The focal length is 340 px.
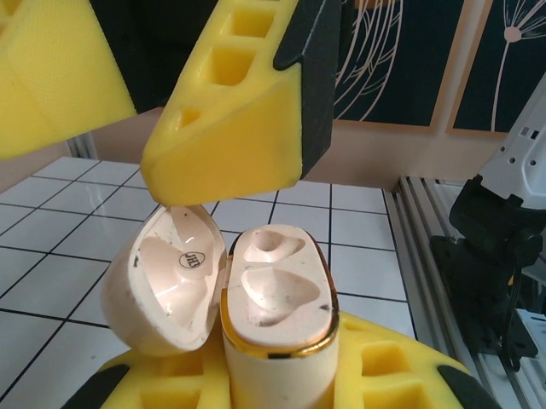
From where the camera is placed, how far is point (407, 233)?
55.4 centimetres

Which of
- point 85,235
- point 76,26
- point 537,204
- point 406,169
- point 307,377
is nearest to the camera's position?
point 307,377

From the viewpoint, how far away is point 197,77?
0.073 metres

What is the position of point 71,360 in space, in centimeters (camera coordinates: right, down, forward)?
(-20.8, 16.0, 34.7)

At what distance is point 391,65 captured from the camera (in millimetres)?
607

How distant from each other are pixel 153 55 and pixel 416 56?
0.581m

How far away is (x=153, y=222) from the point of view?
7.2 cm

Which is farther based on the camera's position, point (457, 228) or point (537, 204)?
point (457, 228)

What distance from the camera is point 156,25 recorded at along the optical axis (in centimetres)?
13.3

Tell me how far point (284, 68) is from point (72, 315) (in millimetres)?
432

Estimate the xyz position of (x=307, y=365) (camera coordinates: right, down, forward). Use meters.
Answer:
(0.006, 0.026, 0.055)

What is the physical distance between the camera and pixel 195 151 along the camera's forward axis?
0.230ft

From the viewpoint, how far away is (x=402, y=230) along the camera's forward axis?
563mm

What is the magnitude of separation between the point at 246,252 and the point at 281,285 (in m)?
0.014

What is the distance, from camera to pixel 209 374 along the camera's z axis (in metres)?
0.061

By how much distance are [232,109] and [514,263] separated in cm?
40.4

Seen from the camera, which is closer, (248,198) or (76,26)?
(76,26)

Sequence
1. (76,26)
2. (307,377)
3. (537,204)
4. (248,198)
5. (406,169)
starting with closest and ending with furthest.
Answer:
(307,377)
(76,26)
(537,204)
(248,198)
(406,169)

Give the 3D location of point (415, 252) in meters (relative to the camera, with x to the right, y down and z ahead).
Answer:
(0.218, 0.070, 0.510)

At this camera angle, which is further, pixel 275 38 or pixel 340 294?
pixel 340 294

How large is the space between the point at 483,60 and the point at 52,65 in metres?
0.680

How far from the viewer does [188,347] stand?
59mm

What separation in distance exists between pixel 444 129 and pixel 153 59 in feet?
2.112
